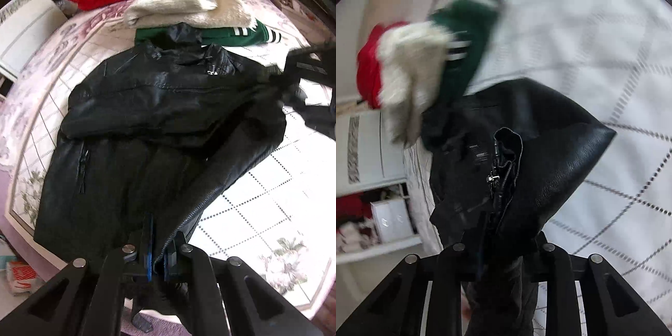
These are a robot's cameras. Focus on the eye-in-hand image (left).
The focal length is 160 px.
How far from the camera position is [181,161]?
0.219 m

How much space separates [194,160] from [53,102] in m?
0.392

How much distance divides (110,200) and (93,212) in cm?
3.6

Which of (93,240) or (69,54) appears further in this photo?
(69,54)

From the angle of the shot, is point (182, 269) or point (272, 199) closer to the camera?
point (182, 269)

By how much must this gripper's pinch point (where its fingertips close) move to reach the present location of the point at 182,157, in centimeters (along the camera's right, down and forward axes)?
(3.0, -5.5, 9.2)

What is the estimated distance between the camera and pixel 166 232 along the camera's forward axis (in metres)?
0.093

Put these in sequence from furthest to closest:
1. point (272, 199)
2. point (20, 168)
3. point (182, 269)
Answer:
point (20, 168) > point (272, 199) > point (182, 269)

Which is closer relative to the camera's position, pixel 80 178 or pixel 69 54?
pixel 80 178

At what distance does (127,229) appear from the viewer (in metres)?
0.202

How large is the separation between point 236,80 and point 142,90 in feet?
0.527

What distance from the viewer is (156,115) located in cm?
22.8

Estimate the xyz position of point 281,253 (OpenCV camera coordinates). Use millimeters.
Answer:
(178, 126, 170)

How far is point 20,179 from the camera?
0.281 m

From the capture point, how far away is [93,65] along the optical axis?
0.322 meters

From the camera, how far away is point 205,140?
21.5 centimetres

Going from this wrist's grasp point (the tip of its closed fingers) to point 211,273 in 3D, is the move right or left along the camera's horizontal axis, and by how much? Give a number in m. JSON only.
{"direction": "right", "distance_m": 0.030}

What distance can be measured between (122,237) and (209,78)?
282 millimetres

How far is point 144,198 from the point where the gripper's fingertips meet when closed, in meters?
0.085

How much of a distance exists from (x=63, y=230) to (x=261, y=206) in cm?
31.7

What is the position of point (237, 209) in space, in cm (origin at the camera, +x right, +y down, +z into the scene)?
(9.7, 5.7, 20.1)

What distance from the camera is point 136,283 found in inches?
2.29

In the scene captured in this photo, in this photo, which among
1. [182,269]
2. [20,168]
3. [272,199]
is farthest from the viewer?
[20,168]

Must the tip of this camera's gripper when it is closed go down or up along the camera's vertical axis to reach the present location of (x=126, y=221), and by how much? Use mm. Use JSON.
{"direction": "down", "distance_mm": 34}

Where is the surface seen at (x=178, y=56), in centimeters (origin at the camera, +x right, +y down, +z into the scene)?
(2.6, -22.2, 25.9)

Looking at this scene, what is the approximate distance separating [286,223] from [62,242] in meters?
0.363

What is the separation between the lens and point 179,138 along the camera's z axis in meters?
0.223
